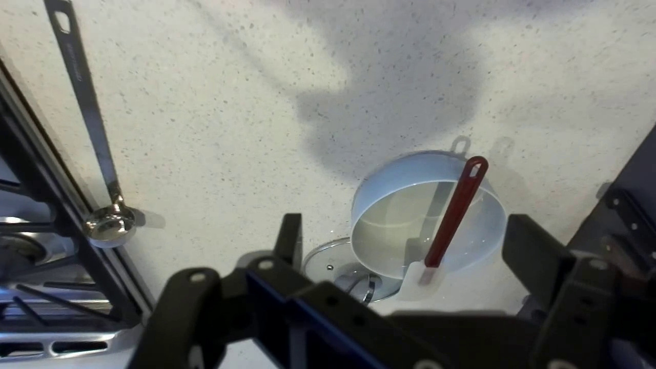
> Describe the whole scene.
A speckled white countertop holds a pale round pot with a red-handled spatula resting across it and a glass lid partly visible beside it. A metal ladle lies on the left next to a stovetop. Dark gripper parts fill the bottom of the view.
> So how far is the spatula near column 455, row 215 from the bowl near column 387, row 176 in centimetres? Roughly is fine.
8
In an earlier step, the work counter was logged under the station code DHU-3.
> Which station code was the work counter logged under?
The work counter was logged under station code DHU-3.
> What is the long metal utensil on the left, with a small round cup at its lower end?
A ladle
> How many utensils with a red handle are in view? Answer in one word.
One
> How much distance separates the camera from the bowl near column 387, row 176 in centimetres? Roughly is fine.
42
